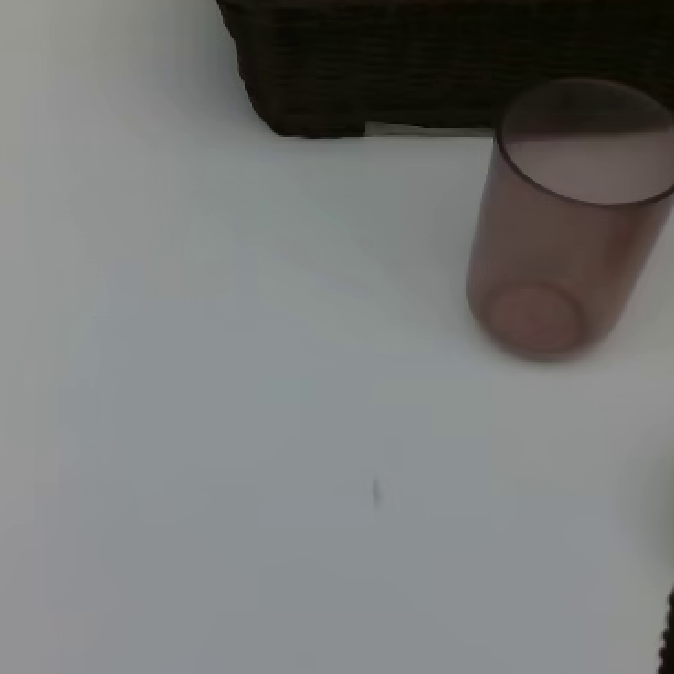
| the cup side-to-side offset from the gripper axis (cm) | 10.1 right |
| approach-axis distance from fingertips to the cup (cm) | 25.6 |
